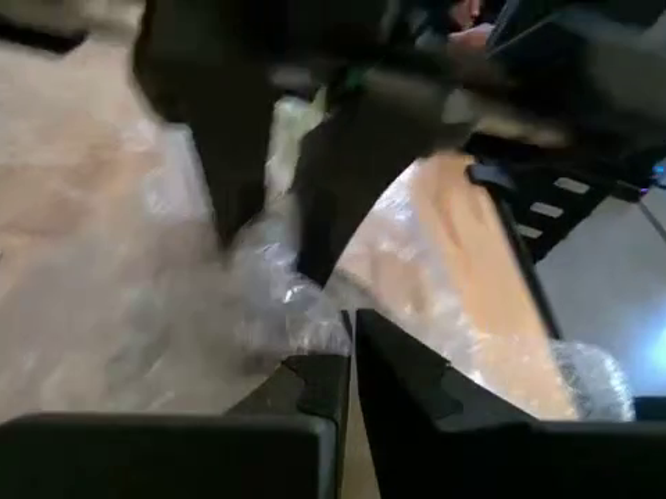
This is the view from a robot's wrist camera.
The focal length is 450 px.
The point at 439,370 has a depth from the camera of 72 millimeters.
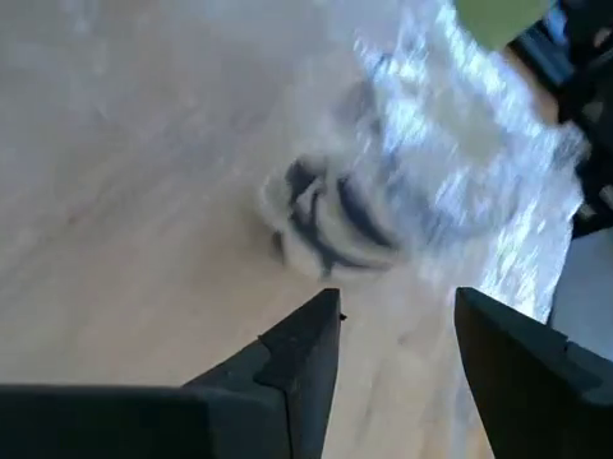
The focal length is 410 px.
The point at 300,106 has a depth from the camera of 293 millimeters.
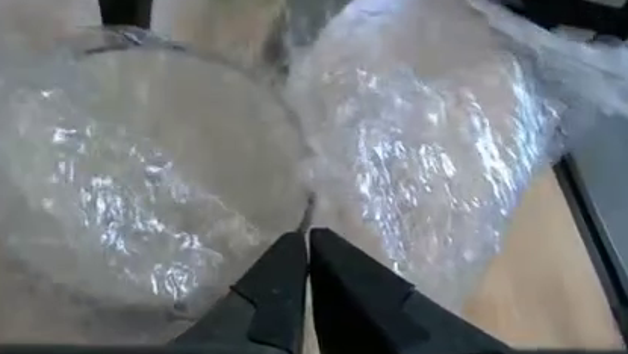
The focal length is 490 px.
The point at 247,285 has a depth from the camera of 76 millimeters.
